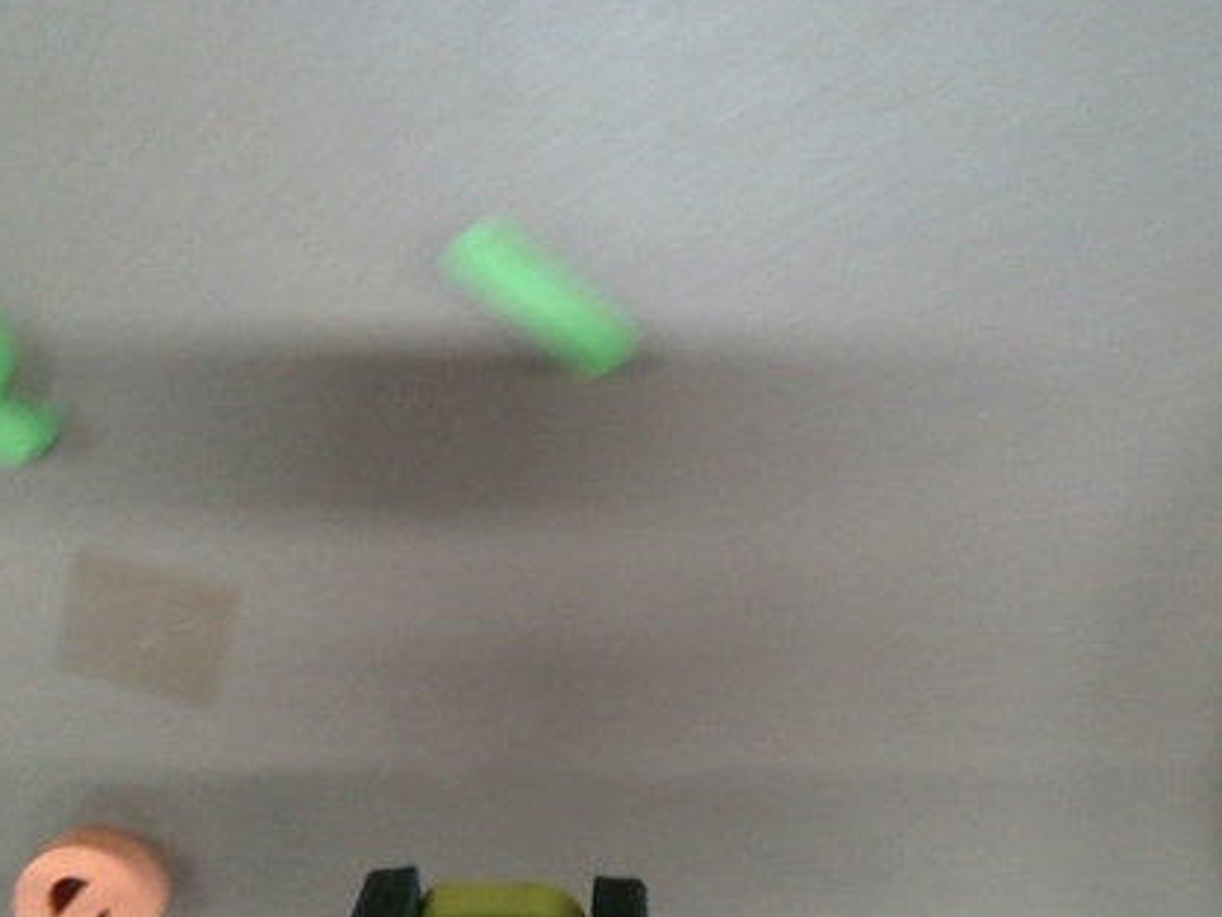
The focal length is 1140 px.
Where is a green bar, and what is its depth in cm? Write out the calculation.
Pixel: (497, 263)
Opposite edges: (462, 234), (624, 361)
Span in the image = √((624 − 462)² + (361 − 234)²) = 206 px
Real span ≈ 3.3 cm
Distance = focal length × real span ÷ span in the image = 1140 × 3.3 ÷ 206 = 18.3 cm
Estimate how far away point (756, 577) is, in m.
0.201
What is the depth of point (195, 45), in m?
0.180
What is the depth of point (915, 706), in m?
0.207
